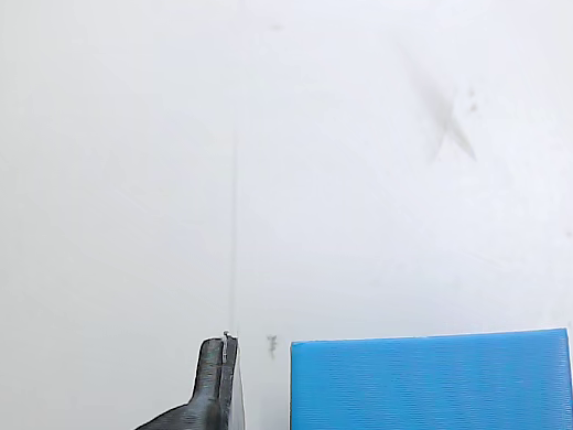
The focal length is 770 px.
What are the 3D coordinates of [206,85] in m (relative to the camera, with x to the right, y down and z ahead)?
(-0.024, -0.038, 0.221)

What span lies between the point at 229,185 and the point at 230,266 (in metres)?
0.02

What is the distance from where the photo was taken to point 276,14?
232 millimetres

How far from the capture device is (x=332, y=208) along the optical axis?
20.2 centimetres

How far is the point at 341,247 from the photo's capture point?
0.20 m

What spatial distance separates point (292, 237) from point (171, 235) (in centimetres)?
3.3

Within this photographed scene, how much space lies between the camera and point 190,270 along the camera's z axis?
0.20m

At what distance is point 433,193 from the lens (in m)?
0.20

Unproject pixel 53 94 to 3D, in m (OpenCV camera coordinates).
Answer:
(-0.074, -0.039, 0.227)

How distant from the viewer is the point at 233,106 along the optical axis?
21.7 centimetres

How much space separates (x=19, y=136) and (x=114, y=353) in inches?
3.08

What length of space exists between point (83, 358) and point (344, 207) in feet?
0.26

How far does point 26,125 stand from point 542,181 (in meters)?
0.15

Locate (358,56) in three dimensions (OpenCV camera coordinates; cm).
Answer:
(2.1, -4.7, 22.1)

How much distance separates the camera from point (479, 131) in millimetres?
208

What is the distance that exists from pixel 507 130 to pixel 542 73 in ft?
0.08

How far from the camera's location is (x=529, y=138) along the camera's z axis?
206mm

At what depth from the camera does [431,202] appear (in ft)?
0.66
